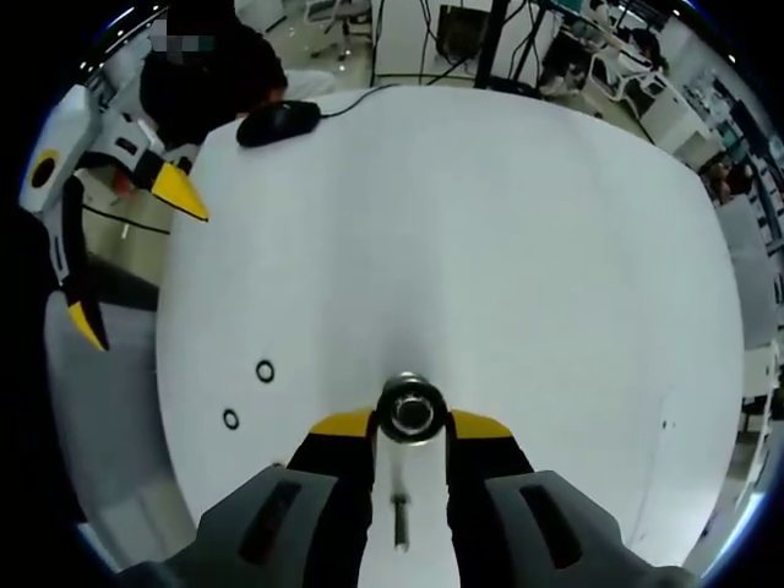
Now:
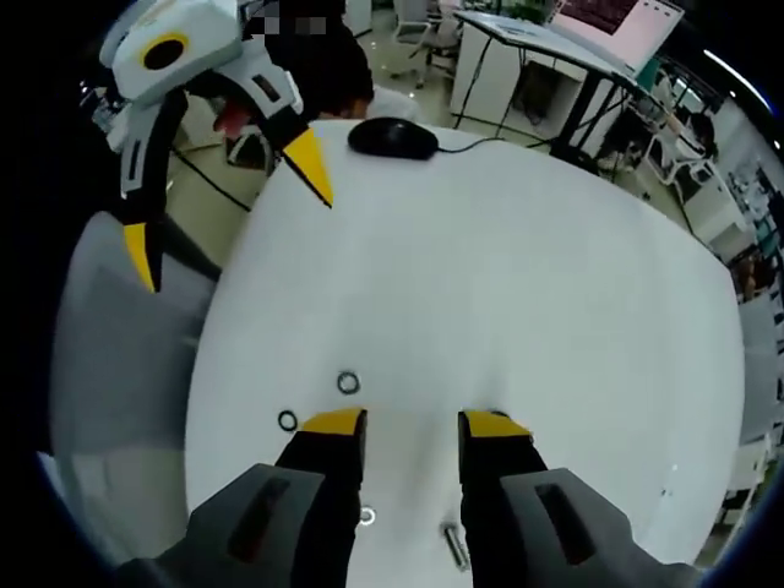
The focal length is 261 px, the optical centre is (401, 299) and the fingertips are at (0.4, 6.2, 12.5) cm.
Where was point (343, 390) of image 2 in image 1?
[263, 379]
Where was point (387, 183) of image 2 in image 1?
[278, 168]
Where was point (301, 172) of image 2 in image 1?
[172, 203]
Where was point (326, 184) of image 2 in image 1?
[199, 203]
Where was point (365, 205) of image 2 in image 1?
[260, 197]
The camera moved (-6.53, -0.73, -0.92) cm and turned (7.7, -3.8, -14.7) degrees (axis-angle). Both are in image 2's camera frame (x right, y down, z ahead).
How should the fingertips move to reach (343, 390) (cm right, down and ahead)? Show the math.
Same point in image 1: (263, 379)
Lens distortion: too large to triangulate
Depth ≈ 18.7 cm
Right of the camera ≈ -4.4 cm
Down from the camera ≈ 6.9 cm
From the fingertips = (right, down, depth) − fingertips = (-4.4, 6.9, 18.7) − (0.4, 6.2, 12.5) = (-4.8, 0.7, 6.2) cm
If I closed now, would that point be between the fingertips? no
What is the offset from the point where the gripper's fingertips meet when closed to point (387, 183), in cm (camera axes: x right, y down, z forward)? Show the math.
Same point in image 1: (278, 168)
Lens distortion: too large to triangulate
Depth ≈ 26.0 cm
Right of the camera ≈ -1.4 cm
Down from the camera ≈ -12.5 cm
From the fingertips = (right, down, depth) − fingertips = (-1.4, -12.5, 26.0) − (0.4, 6.2, 12.5) = (-1.8, -18.7, 13.5) cm
If I closed now, would that point be between the fingertips? no
